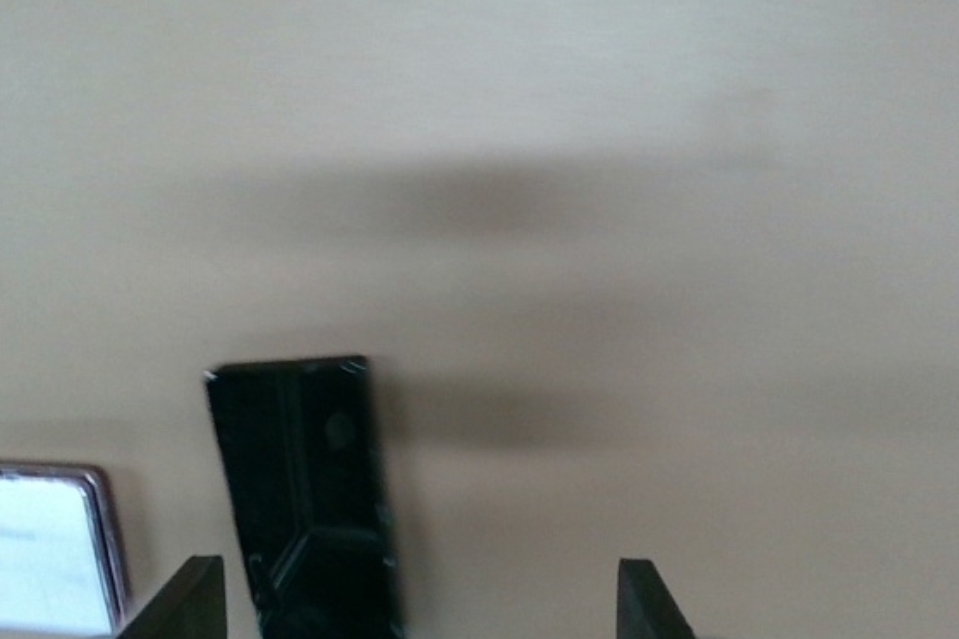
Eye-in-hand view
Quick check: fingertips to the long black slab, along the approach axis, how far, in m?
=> 0.133
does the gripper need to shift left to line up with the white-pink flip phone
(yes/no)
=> yes
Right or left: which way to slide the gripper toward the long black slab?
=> left
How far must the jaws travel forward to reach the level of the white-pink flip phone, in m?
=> 0.153
